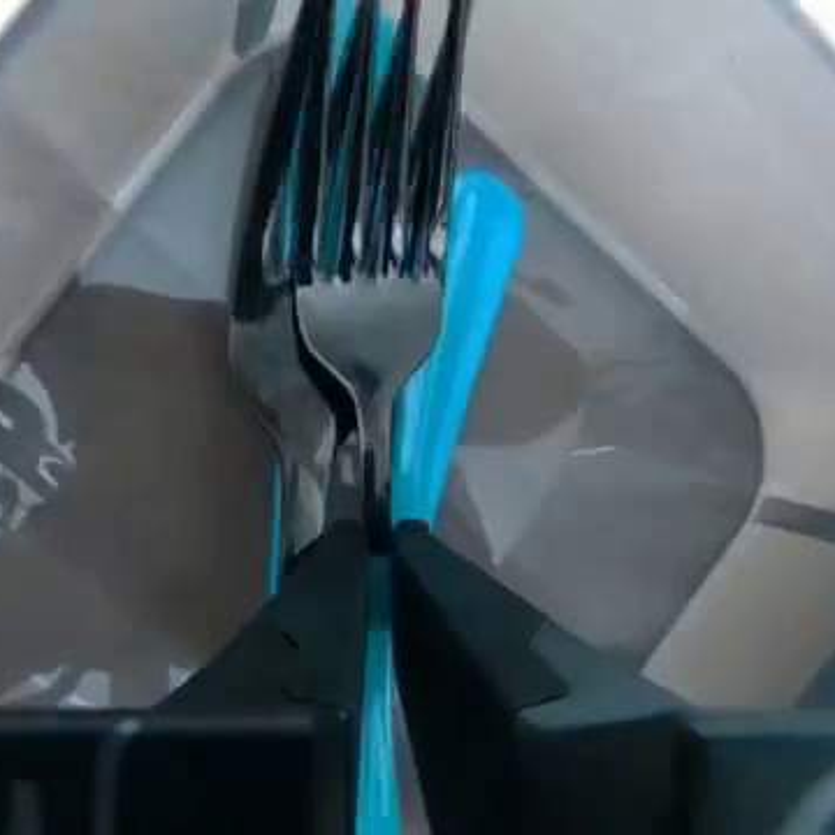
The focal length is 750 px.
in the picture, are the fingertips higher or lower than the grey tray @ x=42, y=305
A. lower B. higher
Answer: A.
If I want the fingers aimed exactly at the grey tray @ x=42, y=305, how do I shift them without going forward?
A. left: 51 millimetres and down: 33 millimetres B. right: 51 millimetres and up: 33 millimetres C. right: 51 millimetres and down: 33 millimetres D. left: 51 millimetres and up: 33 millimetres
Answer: D.
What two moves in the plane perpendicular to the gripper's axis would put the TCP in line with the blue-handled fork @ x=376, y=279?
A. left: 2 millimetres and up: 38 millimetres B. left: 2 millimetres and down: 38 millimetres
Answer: A.
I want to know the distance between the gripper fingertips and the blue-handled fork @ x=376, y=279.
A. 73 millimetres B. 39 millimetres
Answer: B.
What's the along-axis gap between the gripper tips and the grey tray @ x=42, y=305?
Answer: 16 millimetres.
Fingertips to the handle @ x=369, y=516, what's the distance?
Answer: 7 millimetres.
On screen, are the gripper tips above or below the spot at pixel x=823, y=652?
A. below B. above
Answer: B.
